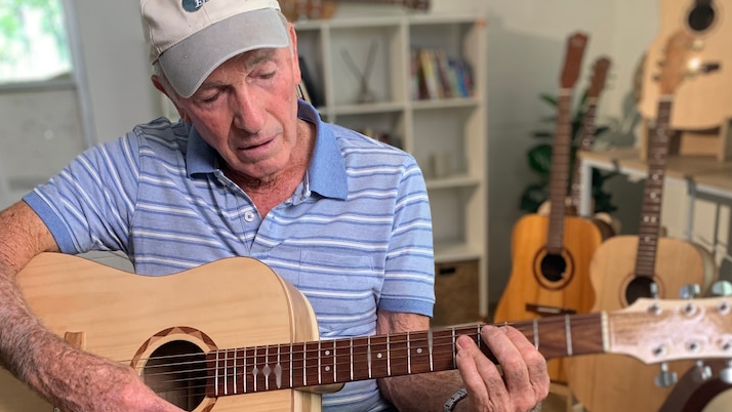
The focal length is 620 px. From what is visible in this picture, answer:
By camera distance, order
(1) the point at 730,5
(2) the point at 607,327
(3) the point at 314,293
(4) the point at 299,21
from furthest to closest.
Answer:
(4) the point at 299,21 → (1) the point at 730,5 → (3) the point at 314,293 → (2) the point at 607,327

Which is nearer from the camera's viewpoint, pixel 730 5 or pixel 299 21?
pixel 730 5

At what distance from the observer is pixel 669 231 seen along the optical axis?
261cm

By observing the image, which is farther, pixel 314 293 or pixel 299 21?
pixel 299 21

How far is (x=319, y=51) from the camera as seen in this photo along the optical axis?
2.95 m

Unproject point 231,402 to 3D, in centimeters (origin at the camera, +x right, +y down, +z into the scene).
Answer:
(-20, 29, 89)

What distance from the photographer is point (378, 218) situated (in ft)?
3.49

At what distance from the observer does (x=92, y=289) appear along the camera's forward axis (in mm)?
1027

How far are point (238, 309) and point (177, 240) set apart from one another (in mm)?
230

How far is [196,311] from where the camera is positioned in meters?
0.96

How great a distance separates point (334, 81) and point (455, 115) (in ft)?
2.16

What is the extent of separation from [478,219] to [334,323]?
2.15 m

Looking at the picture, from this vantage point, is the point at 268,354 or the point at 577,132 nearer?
the point at 268,354

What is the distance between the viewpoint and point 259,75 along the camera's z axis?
99 centimetres

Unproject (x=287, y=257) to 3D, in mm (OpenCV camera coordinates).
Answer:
(-132, 88, 1043)

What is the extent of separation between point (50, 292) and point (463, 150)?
252cm

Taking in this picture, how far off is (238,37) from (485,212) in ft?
7.51

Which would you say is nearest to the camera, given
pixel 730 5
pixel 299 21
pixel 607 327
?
pixel 607 327

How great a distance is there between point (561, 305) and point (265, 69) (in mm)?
1569

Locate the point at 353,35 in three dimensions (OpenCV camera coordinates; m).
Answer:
(-0.06, -0.85, 3.09)

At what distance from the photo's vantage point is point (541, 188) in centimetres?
305

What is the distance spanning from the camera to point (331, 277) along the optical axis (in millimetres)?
1040

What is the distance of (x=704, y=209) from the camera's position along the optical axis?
240 cm
